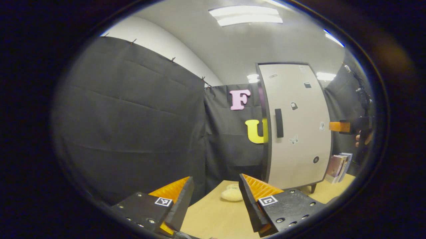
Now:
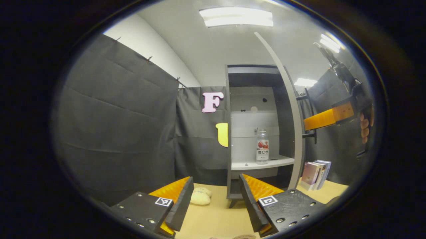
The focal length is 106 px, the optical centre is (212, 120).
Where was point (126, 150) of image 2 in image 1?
[157, 150]
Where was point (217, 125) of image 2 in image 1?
[247, 122]
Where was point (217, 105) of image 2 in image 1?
[244, 102]
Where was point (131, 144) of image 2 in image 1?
[162, 144]
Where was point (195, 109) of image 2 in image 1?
[223, 107]
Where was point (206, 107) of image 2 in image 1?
[234, 105]
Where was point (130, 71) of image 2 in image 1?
[156, 72]
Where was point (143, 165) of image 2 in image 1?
[174, 164]
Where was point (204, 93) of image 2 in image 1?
[231, 91]
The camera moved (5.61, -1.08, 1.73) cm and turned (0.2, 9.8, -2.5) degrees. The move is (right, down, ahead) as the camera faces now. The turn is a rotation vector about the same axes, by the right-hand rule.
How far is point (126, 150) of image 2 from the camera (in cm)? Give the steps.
In image 1: (157, 150)
Lens distortion: too large to triangulate
Depth ≈ 28.8 cm
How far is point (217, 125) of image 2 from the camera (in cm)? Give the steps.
In image 1: (247, 122)
Lens distortion: small
With the camera's turn undone = (247, 122) rotated by (-0.2, -9.8, 2.5) degrees = (228, 123)
Disparity in x = 228 − 217 = 11 px
Pixels from centre = 228 − 212 = 16 px
Depth = (focal length × move right − pixels from centre × move ahead) ÷ disparity = (106 × 5.61 − 16 × 1.73) ÷ 11 = (594.66 − 27.68) ÷ 11 = 566.98 ÷ 11 = 51.5 cm
